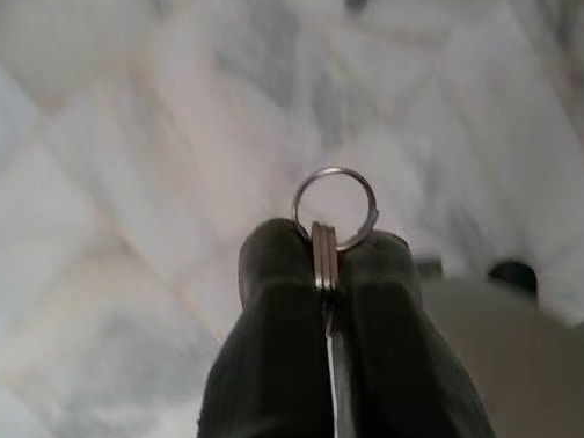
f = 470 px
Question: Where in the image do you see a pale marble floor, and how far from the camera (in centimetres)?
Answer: [87, 189], 62 cm

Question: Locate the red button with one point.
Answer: Not in this picture

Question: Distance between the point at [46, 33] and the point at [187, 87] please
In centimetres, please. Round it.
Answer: Approximately 20 cm

